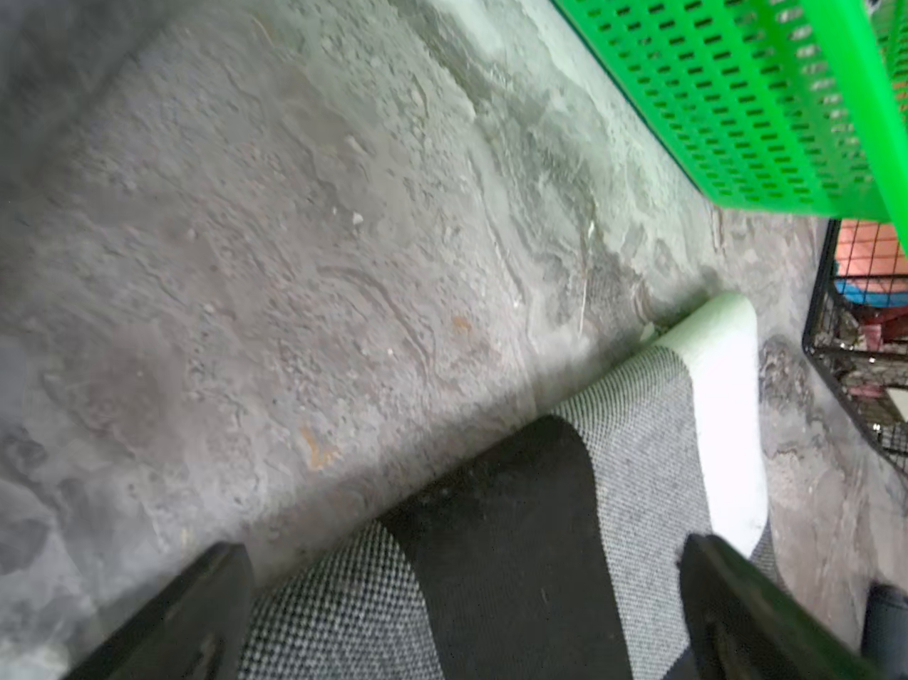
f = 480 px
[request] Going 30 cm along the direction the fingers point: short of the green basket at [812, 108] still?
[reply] No.
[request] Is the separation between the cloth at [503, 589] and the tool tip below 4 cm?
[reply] No.
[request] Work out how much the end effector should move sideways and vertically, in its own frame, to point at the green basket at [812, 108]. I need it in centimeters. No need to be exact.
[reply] Right: 12 cm, up: 6 cm.
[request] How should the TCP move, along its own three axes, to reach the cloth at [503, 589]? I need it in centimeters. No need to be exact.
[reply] Right: 1 cm, down: 6 cm, forward: 3 cm.
